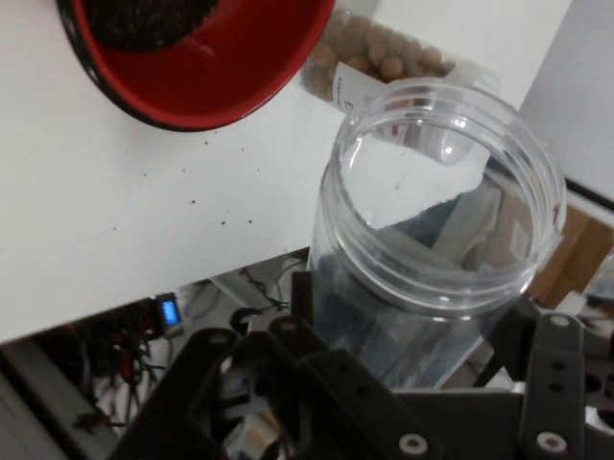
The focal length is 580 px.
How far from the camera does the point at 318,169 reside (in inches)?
19.49

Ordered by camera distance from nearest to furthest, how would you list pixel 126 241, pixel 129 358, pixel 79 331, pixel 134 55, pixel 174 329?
pixel 134 55 → pixel 126 241 → pixel 79 331 → pixel 129 358 → pixel 174 329

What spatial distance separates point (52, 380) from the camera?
625 millimetres

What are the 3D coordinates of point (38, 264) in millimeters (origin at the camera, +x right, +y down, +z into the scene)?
(-149, 20, 325)

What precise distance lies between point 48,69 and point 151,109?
0.209 ft

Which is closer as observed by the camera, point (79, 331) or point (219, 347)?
point (219, 347)

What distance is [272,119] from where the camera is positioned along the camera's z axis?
41.4 centimetres

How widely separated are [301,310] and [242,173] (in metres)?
0.268

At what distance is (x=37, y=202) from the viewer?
0.304 meters

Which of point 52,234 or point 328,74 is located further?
point 328,74

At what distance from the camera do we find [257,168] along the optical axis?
0.429m

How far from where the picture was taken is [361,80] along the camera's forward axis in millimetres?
377

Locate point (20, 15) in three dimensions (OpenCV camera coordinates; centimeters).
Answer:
(-12.2, -9.1, 25.0)

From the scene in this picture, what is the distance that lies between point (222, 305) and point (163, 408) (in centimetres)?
146.4

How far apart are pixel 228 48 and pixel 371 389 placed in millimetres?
240

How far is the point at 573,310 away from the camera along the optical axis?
108.5cm

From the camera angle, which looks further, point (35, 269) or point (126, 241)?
point (126, 241)

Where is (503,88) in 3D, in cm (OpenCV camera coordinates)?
(24.4, -17.6, 72.9)

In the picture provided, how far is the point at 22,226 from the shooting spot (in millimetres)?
305

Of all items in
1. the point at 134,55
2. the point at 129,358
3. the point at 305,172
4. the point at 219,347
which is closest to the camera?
the point at 219,347

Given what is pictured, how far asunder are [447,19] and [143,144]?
0.329 metres

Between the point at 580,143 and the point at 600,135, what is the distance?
35 millimetres

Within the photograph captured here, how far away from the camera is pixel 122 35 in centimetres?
26.1
